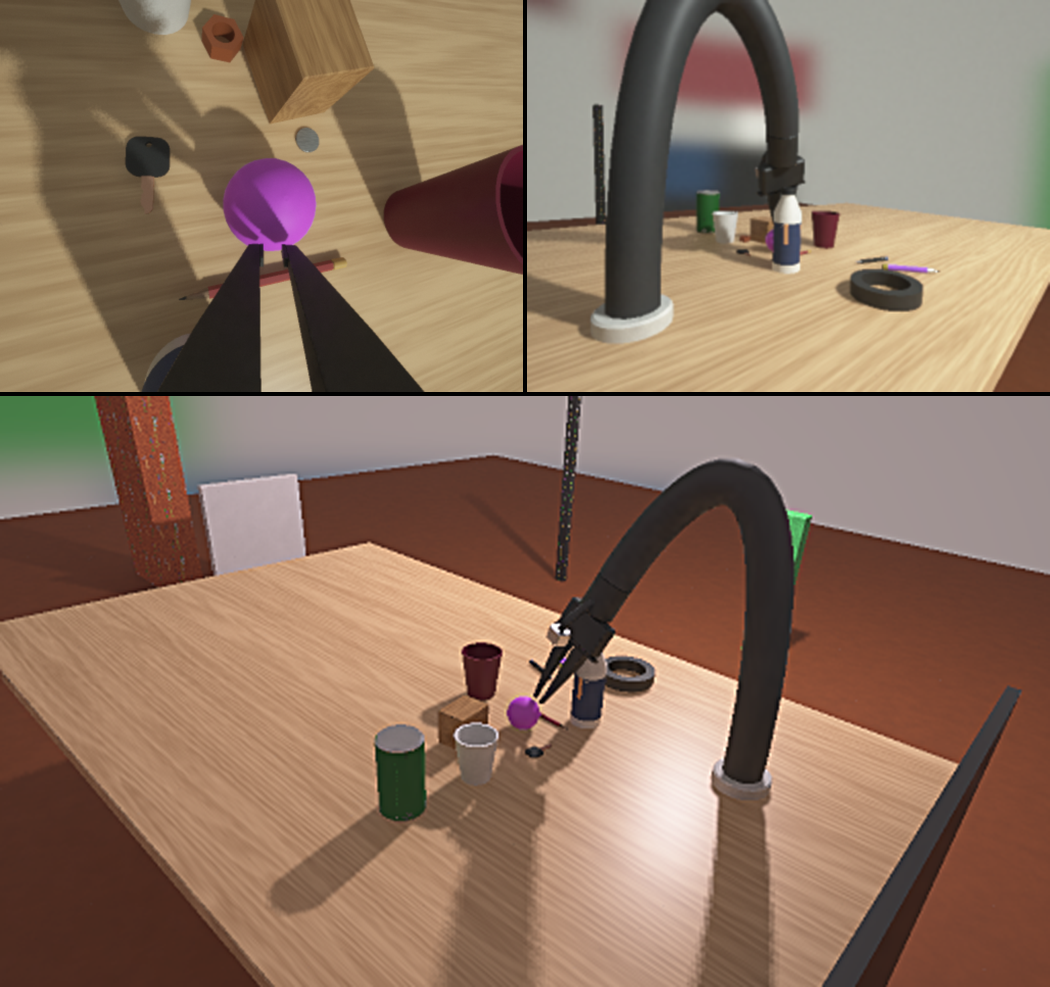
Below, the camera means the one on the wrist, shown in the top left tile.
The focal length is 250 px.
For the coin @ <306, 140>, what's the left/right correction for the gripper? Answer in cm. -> Roughly 3.1 cm right.
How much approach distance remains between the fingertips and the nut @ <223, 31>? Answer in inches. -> About 3.6 in, forward only.
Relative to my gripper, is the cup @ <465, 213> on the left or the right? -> For the cup @ <465, 213>, it's right.
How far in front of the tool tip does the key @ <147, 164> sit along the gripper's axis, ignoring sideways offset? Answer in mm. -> 42 mm.
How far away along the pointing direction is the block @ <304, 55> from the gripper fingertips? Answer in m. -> About 0.033 m, forward only.
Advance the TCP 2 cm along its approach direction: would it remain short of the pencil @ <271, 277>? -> yes
